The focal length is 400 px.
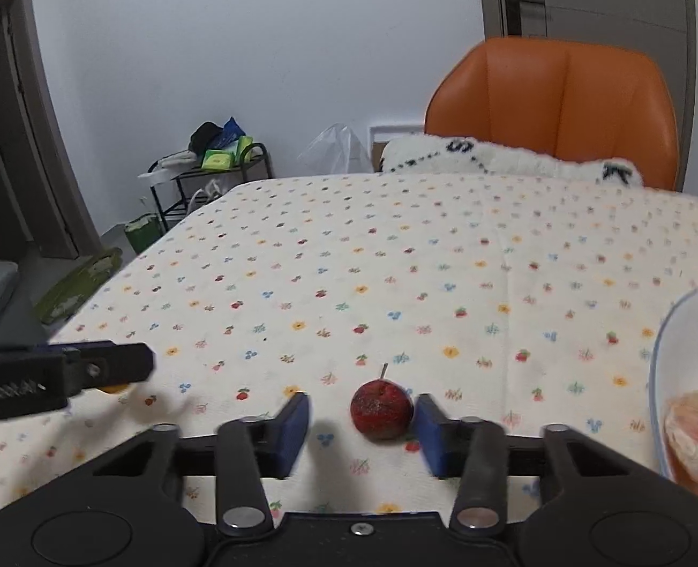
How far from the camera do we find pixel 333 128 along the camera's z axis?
1.445 metres

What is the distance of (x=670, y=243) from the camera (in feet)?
0.810

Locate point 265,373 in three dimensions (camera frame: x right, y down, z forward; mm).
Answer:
(-44, 47, 204)

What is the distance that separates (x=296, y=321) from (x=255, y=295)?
4.8cm

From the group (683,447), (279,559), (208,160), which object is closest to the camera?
(279,559)

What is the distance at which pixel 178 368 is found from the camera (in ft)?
0.709

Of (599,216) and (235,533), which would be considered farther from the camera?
(599,216)

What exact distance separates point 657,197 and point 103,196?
286.0 cm

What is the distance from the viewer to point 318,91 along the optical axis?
1580 mm

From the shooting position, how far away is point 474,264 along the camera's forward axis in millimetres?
258

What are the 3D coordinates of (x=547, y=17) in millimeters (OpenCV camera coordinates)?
(715, -1001, 1106)

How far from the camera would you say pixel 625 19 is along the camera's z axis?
97.7 centimetres

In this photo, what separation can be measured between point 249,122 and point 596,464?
1.937 metres

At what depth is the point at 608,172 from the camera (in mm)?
492

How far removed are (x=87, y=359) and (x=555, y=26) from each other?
64.60 inches

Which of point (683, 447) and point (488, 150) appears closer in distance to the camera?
point (683, 447)

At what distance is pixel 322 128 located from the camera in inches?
65.87
